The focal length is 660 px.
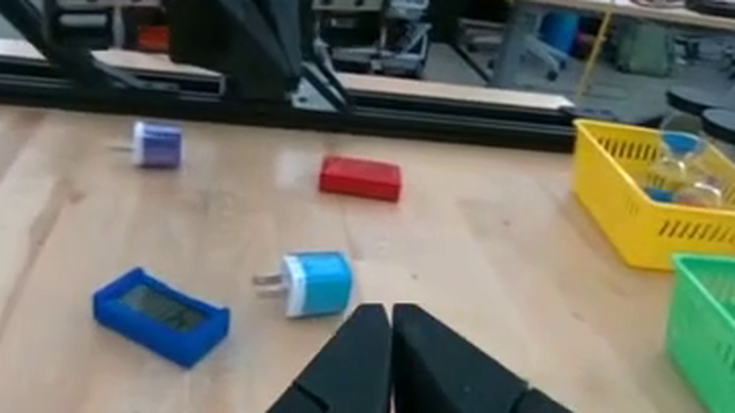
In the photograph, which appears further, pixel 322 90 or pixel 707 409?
pixel 322 90

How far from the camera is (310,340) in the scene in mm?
344

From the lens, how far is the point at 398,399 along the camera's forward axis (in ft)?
0.30

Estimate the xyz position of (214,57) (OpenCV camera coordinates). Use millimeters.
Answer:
(-74, -72, 316)

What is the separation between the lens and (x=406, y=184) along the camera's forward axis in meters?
0.54

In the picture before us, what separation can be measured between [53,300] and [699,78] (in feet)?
13.71

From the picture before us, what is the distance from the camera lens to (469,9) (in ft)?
12.42

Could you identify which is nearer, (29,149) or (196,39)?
(196,39)

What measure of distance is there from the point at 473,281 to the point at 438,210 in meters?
0.09

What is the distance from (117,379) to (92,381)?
1.1 cm

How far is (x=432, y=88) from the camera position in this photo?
732mm

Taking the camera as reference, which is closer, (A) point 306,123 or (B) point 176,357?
(B) point 176,357

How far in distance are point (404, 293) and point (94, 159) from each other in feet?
0.84

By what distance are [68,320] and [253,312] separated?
95 mm

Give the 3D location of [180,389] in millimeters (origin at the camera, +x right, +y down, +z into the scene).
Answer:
(-87, 85, 298)

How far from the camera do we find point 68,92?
0.55 metres

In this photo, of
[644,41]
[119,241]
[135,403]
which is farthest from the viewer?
[644,41]

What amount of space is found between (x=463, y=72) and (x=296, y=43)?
3393mm

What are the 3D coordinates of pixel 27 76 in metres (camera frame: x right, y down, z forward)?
(-0.296, -0.113, 0.556)

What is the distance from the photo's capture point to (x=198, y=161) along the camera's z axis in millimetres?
510

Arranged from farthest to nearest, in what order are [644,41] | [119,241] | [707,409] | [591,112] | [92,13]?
[644,41]
[591,112]
[119,241]
[707,409]
[92,13]

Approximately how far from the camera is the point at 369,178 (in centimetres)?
49.7

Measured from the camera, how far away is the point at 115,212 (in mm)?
422
